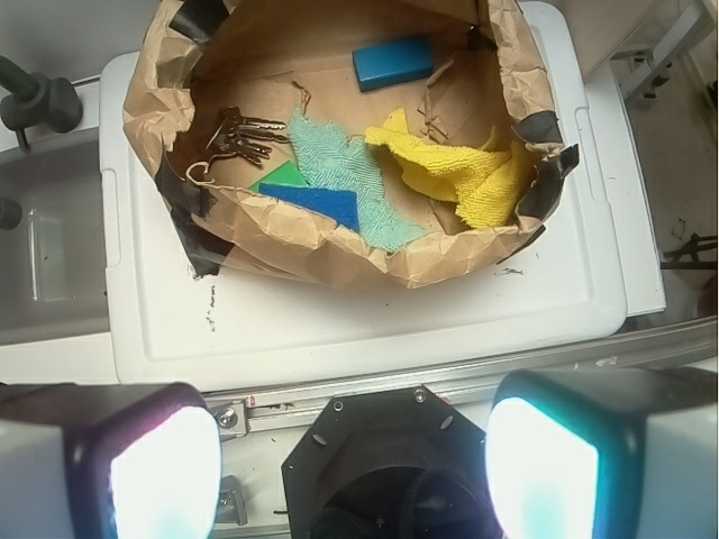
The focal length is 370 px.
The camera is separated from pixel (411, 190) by 11.4 in.
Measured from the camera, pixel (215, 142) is 11.7 in away.
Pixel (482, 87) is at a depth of 11.4 in.
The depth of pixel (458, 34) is 11.7 in.
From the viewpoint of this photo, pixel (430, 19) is 11.4 in away.
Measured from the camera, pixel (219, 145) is 11.7 in away.
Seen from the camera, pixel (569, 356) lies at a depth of 11.7 in.
